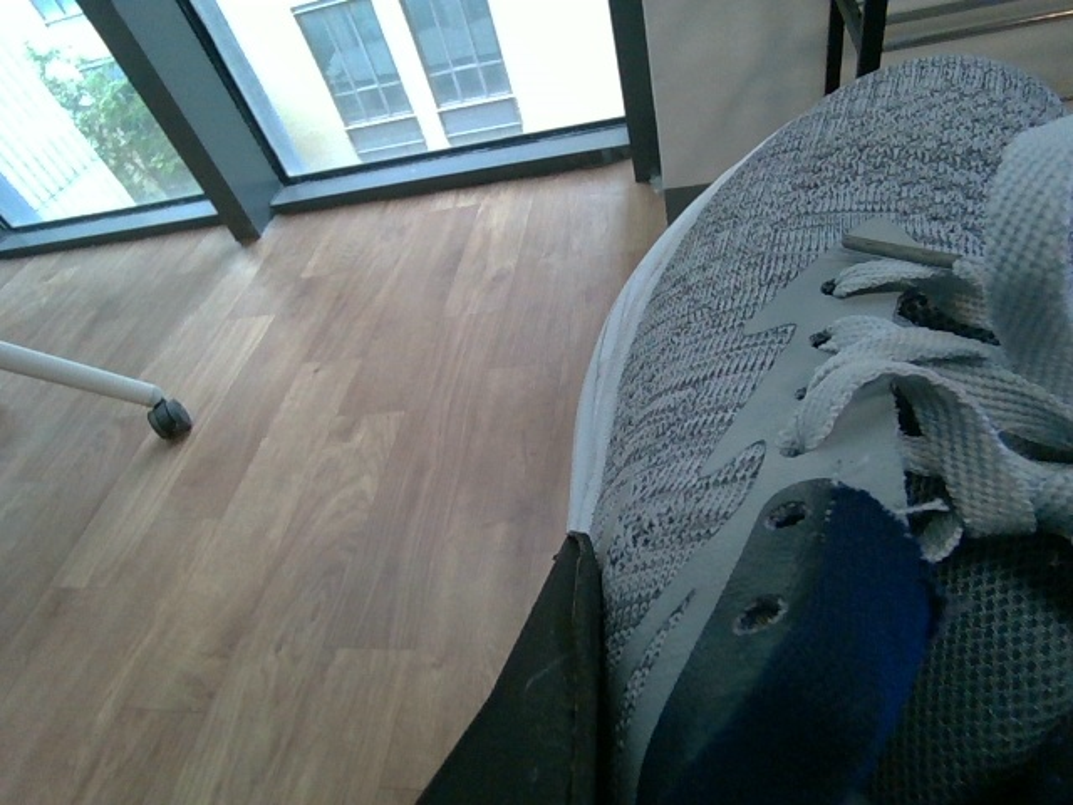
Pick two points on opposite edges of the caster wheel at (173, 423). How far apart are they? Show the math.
True span ≈ 6.2 cm
Edge pixels: (155, 405), (185, 435)
Span in pixels = √((185 - 155)² + (435 - 405)²) = 42 px
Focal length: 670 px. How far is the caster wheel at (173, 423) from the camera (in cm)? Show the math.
Depth = focal length × true span / span in pixels = 670 × 6.2 / 42 = 98.9 cm
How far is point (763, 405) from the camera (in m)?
0.090
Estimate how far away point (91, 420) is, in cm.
112.6
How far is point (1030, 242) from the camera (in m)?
0.074
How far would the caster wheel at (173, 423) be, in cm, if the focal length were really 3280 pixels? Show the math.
Depth = focal length × true span / span in pixels = 3280 × 6.2 / 42 = 484.2 cm
